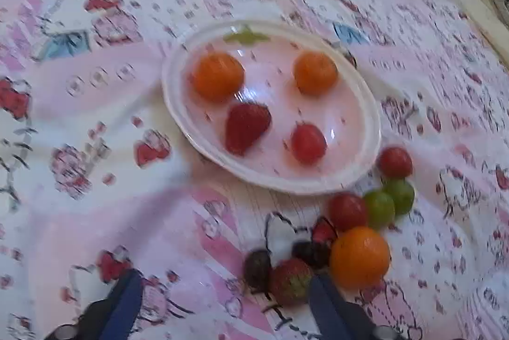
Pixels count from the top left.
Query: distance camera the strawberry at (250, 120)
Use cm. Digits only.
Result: 20.7
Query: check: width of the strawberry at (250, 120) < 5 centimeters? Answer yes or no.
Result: yes
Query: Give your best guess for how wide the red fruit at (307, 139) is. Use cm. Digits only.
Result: 2.9
